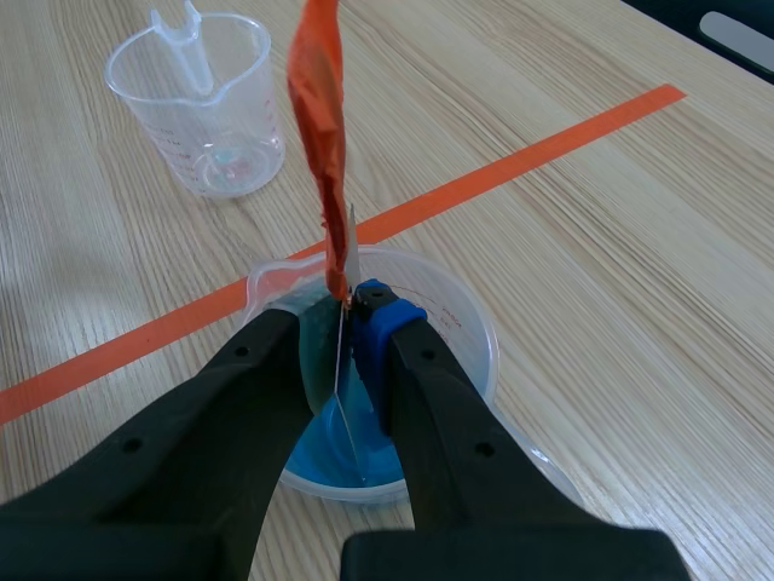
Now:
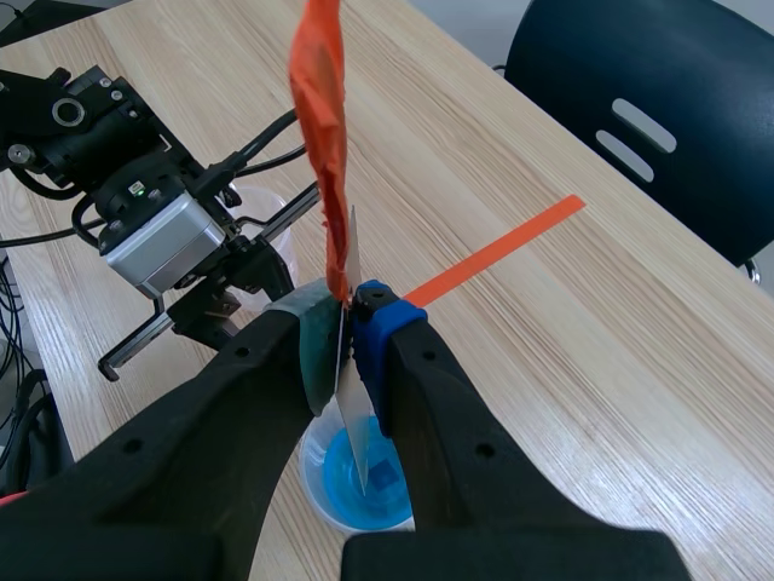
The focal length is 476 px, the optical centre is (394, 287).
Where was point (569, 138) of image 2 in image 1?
[657, 28]
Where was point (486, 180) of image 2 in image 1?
[547, 68]
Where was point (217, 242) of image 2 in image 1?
moved
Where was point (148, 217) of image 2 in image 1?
out of view
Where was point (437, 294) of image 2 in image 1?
[477, 191]
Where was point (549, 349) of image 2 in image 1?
[646, 265]
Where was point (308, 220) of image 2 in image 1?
hidden
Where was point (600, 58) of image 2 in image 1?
out of view
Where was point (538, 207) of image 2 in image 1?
[620, 97]
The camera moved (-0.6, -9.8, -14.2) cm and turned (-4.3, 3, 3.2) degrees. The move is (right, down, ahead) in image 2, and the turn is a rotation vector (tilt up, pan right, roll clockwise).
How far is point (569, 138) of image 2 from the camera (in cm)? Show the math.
In image 1: (657, 28)
Lens distortion: small
With the camera's turn undone = (657, 28) rotated by (4.3, -3, -3.2) degrees = (621, -27)
Shift in y = -27 - 138 = -165 px
Pixels from centre = -27 - 287 = -314 px
Depth = (focal length * move down - pixels from centre * move ahead) / shift = (476 * (-9.8) - (-314) * (-14.2)) / (-165) = (-4664.8 - 4458.8) / (-165) = -9123.6 / (-165) = 55.3 cm
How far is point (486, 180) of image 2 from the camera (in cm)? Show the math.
In image 1: (547, 68)
Lens distortion: small
With the camera's turn undone = (547, 68) rotated by (4.3, -3, -3.2) degrees = (512, 19)
Shift in y = 19 - 180 = -161 px
Pixels from centre = 19 - 287 = -268 px
Depth = (focal length * move down - pixels from centre * move ahead) / shift = (476 * (-9.8) - (-268) * (-14.2)) / (-161) = (-4664.8 - 3805.6) / (-161) = -8470.4 / (-161) = 52.6 cm
